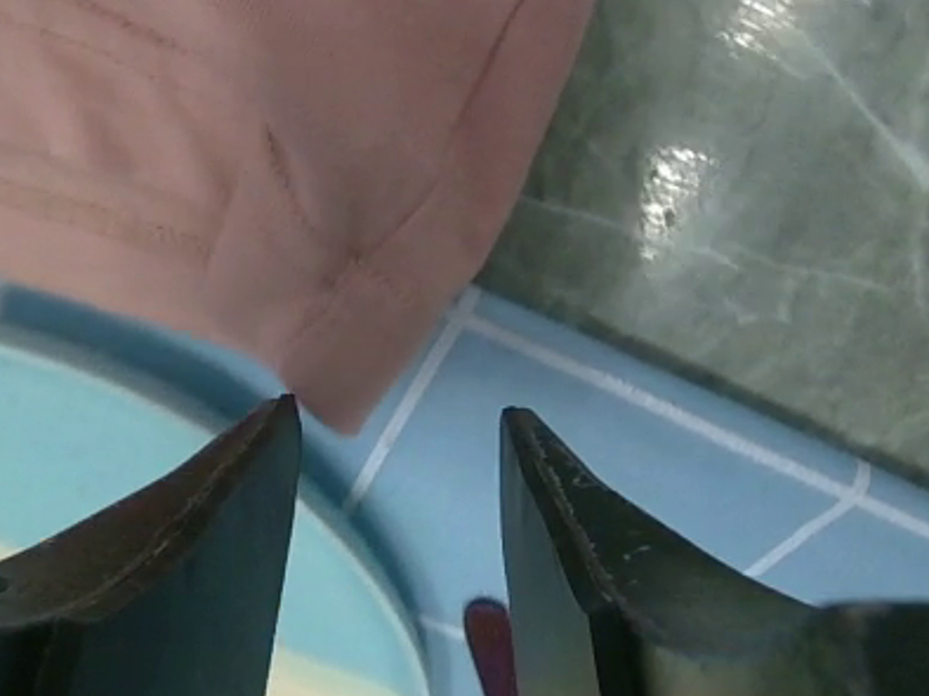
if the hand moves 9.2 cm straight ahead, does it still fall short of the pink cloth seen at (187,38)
No.

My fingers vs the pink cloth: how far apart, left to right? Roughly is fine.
3 cm to the left.

